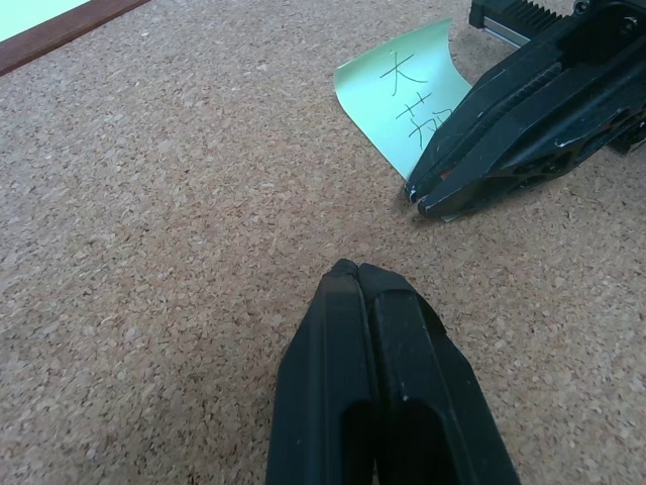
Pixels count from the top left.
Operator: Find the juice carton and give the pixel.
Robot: juice carton not found
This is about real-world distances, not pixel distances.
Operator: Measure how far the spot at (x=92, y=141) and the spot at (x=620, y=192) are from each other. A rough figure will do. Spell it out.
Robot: one hundred seventy-four millimetres
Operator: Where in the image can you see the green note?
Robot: (x=409, y=95)
